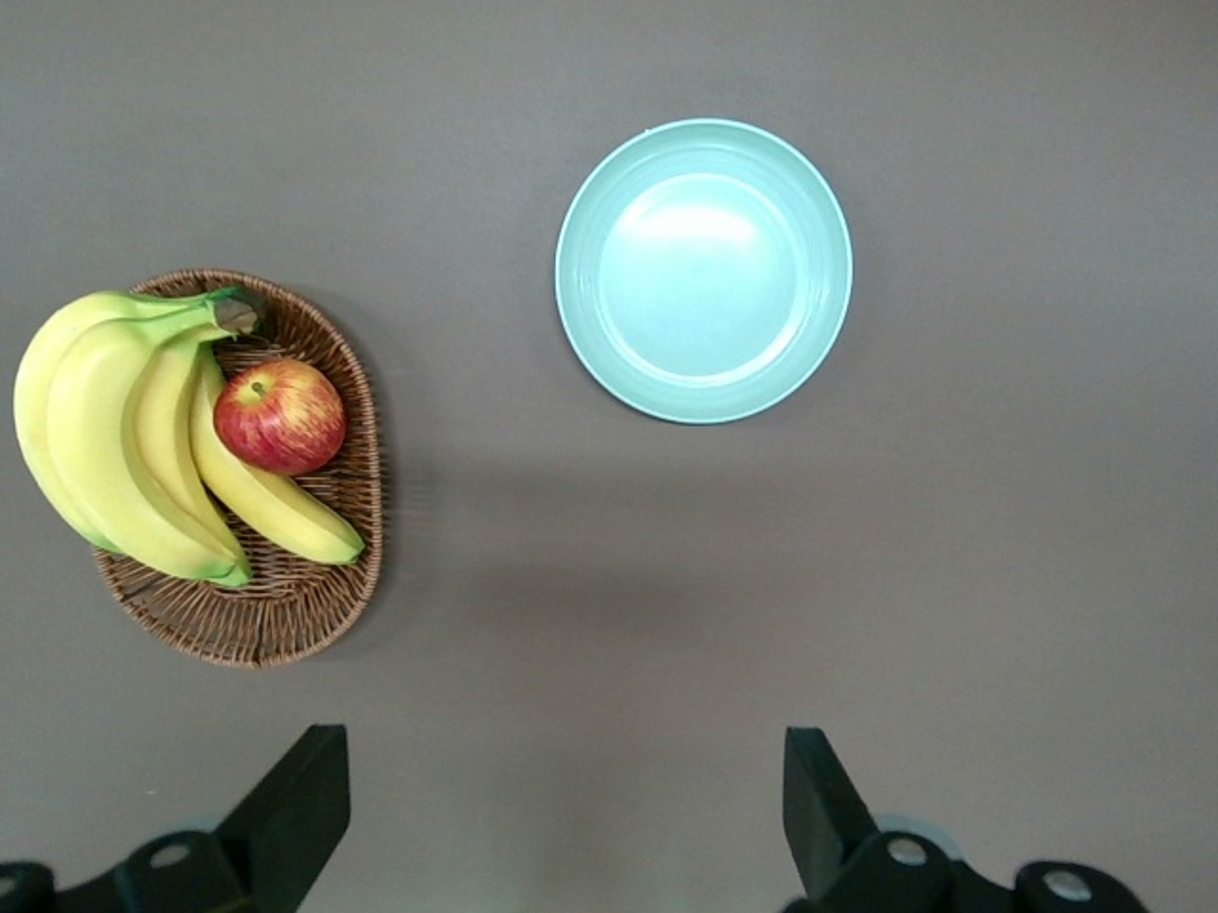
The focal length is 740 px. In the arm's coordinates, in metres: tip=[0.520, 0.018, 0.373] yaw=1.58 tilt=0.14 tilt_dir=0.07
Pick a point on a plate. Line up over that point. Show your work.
Plate: at (705, 265)
Where the gripper would land: (595, 430)
Gap right in the picture ≈ 0.078 m
Gap up in the picture ≈ 0.114 m
Picture right, in the arm's axes = (cos(yaw), sin(yaw)) = (cos(1.58), sin(1.58)) = (-0.009, 1.000)
Picture up, in the arm's axes = (-sin(yaw), cos(yaw)) = (-1.000, -0.009)
Move = gap right * picture right + gap up * picture up = 0.078 * (-0.009, 1.000) + 0.114 * (-1.000, -0.009) = (-0.115, 0.077) m
Goal = tip + move = (0.520, 0.018) + (-0.115, 0.077) = (0.405, 0.095) m
Length of the move = sqrt((-0.115)^2 + 0.077^2) = 0.138 m
Already lined up (within 0.02 m)? 0.138 >= 0.02, so no
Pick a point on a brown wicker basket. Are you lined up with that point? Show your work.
Brown wicker basket: at (297, 603)
Where the gripper would land: (595, 430)
Gap right in the picture ≈ -0.222 m
Gap up in the picture ≈ -0.123 m
Picture right, in the arm's axes = (cos(yaw), sin(yaw)) = (cos(1.58), sin(1.58)) = (-0.009, 1.000)
Picture up, in the arm's axes = (-sin(yaw), cos(yaw)) = (-1.000, -0.009)
Move = gap right * picture right + gap up * picture up = -0.222 * (-0.009, 1.000) + (-0.123) * (-1.000, -0.009) = (0.125, -0.221) m
Goal = tip + move = (0.520, 0.018) + (0.125, -0.221) = (0.645, -0.203) m
Length of the move = sqrt(0.125^2 + (-0.221)^2) = 0.254 m
Lined up (within 0.02 m)? 0.254 >= 0.02, so no
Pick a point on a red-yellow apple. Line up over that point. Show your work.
Red-yellow apple: at (280, 417)
Where the gripper would land: (595, 430)
Gap right in the picture ≈ -0.194 m
Gap up in the picture ≈ 0.025 m
Picture right, in the arm's axes = (cos(yaw), sin(yaw)) = (cos(1.58), sin(1.58)) = (-0.009, 1.000)
Picture up, in the arm's axes = (-sin(yaw), cos(yaw)) = (-1.000, -0.009)
Move = gap right * picture right + gap up * picture up = -0.194 * (-0.009, 1.000) + 0.025 * (-1.000, -0.009) = (-0.023, -0.194) m
Goal = tip + move = (0.520, 0.018) + (-0.023, -0.194) = (0.497, -0.176) m
Length of the move = sqrt((-0.023)^2 + (-0.194)^2) = 0.195 m
Already lined up (within 0.02 m)? 0.195 >= 0.02, so no
